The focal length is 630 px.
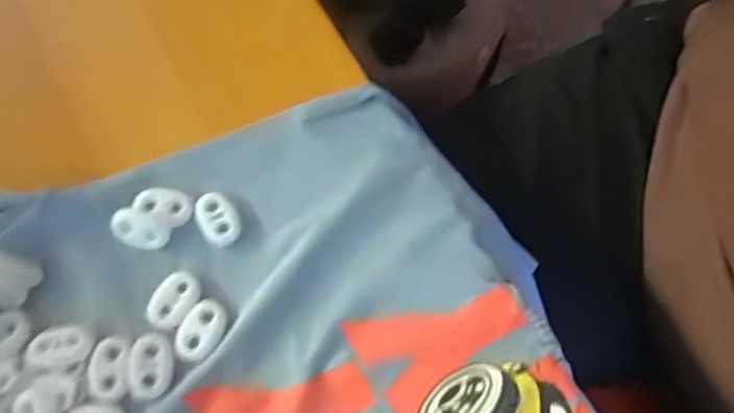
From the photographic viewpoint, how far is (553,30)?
955 mm

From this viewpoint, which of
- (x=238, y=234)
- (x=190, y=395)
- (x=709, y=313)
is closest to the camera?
(x=190, y=395)

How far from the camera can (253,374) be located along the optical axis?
22.9cm

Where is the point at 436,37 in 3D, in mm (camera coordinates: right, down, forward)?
(62, -152, 564)

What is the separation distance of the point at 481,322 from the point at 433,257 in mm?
31

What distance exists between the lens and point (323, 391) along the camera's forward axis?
0.229m

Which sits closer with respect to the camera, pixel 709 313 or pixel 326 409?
pixel 326 409

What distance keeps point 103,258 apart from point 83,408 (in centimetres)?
5.7

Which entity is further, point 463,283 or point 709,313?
point 709,313

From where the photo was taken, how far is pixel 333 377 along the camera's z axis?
231 mm

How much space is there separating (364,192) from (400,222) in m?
0.020

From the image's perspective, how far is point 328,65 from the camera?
0.680 metres

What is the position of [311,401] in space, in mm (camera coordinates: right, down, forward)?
(-20, 70, 228)

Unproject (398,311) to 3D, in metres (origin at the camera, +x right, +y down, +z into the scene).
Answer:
(0.012, 0.040, 0.241)

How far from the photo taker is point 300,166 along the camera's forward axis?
0.261 m

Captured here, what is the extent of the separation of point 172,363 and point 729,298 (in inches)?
9.25

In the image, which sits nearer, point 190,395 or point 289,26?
point 190,395

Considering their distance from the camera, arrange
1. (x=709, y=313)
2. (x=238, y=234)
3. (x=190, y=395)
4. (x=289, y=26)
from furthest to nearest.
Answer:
1. (x=289, y=26)
2. (x=709, y=313)
3. (x=238, y=234)
4. (x=190, y=395)

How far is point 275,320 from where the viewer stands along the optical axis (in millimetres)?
235

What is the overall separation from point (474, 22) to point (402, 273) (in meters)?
0.401

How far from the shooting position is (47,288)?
240 millimetres

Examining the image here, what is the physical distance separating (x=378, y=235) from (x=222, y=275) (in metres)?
0.063

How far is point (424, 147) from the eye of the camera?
0.884 feet
